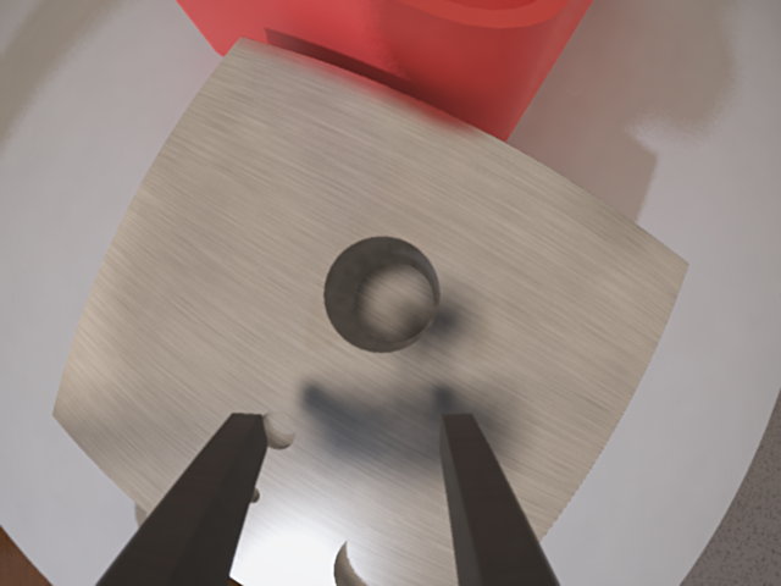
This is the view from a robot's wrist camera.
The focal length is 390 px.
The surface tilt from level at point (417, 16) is 89°.
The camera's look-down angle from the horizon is 84°.
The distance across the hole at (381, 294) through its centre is 3.5 centimetres.
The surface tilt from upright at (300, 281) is 90°.
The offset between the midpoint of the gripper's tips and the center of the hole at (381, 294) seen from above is 3.5 centimetres.
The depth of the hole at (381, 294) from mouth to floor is 5.5 centimetres.
